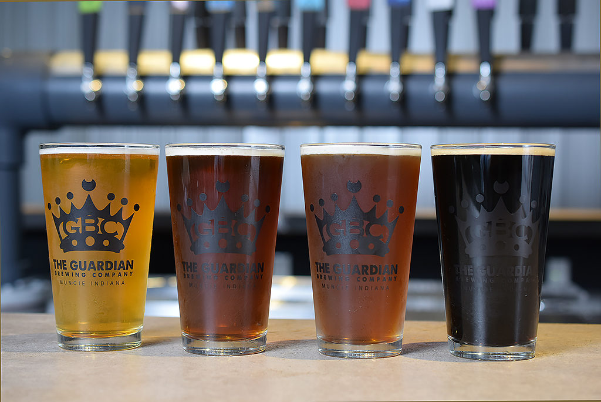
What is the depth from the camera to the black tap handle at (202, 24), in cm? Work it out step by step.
Opposite edges: (200, 0), (204, 48)
Actual size parallel to the image plane ≈ 5.4 cm
Size in pixels = √((204 - 200)² + (48 - 0)²) = 48 px
Focal length ≈ 1970 px
Depth = focal length · actual size / size in pixels = 1970 · 5.4 / 48 = 221.6 cm
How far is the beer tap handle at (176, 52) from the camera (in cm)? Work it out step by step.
Opposite edges: (179, 1), (176, 99)
Actual size parallel to the image plane ≈ 10.2 cm
Size in pixels = √((179 - 176)² + (99 - 1)²) = 98 px
Depth = focal length · actual size / size in pixels = 1970 · 10.2 / 98 = 205.0 cm
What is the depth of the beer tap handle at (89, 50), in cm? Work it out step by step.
Opposite edges: (90, 1), (90, 101)
Actual size parallel to the image plane ≈ 10.4 cm
Size in pixels = 101 - 1 = 100 px
Depth = focal length · actual size / size in pixels = 1970 · 10.4 / 100 = 204.9 cm
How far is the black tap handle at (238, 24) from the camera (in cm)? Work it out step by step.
Opposite edges: (239, 0), (239, 48)
Actual size parallel to the image plane ≈ 5.5 cm
Size in pixels = 48 - 0 = 48 px
Depth = focal length · actual size / size in pixels = 1970 · 5.5 / 48 = 225.7 cm
